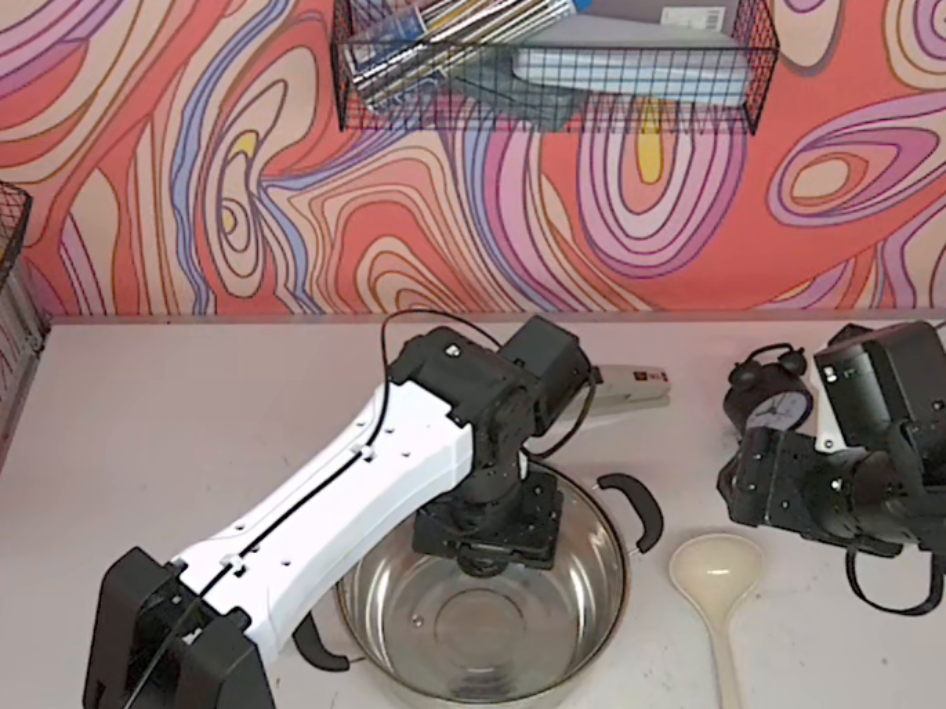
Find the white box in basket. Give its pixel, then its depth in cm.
(663, 36), 90.0 cm
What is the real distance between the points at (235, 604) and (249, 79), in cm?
69.4
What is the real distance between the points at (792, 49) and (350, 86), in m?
0.473
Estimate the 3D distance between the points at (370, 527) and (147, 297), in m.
0.788
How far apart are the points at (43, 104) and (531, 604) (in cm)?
71.2
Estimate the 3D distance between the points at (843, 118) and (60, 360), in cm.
93.7
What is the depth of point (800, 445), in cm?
66.9
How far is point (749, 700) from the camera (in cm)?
91.9
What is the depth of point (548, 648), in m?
0.961
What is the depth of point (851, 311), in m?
1.277
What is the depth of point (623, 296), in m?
1.253
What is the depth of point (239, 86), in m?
1.033
